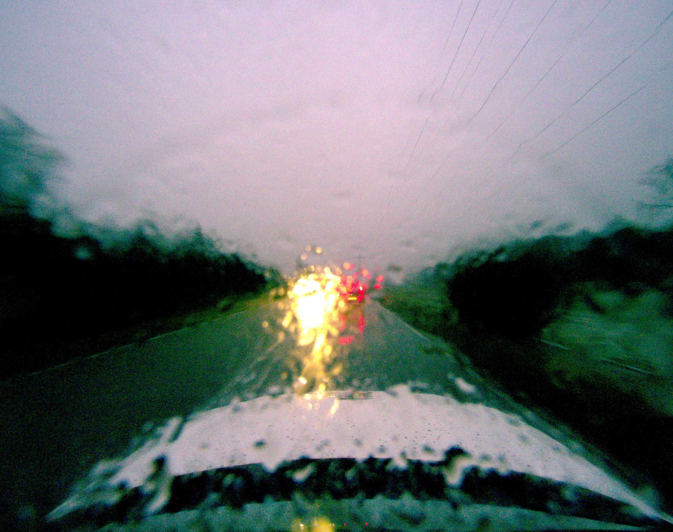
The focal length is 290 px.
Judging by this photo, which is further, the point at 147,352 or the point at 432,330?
the point at 432,330

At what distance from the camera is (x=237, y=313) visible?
49.8ft

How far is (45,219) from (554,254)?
18921mm

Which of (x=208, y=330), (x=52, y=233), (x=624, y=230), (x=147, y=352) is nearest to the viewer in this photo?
(x=147, y=352)

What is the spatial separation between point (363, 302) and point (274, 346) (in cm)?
1056

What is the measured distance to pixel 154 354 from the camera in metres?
6.61

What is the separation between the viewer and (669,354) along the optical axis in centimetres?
1413

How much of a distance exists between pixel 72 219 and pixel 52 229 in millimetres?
2804

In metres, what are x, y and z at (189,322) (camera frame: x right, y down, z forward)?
(-5.82, 2.22, 11.66)

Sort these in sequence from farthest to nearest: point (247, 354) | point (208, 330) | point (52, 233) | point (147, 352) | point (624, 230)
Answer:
point (624, 230) → point (52, 233) → point (208, 330) → point (147, 352) → point (247, 354)

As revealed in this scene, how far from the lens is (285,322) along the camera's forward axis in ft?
37.0

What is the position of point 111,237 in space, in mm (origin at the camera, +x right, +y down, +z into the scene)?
(-10777, -1333, 14467)

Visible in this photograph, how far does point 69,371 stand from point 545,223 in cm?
1179

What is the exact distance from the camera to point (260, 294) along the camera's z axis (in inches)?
1308

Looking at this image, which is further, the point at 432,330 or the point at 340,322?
the point at 340,322

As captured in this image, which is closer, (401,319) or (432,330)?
(432,330)

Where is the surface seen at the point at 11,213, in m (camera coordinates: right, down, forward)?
(-12.37, -1.96, 11.63)

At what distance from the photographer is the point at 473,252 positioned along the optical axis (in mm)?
11491

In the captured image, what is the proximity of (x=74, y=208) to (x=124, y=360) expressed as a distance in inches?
446

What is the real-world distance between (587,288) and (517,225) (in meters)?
2.63

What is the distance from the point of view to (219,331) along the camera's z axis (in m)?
9.37

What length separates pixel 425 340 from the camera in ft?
24.2

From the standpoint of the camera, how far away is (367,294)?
17081 millimetres
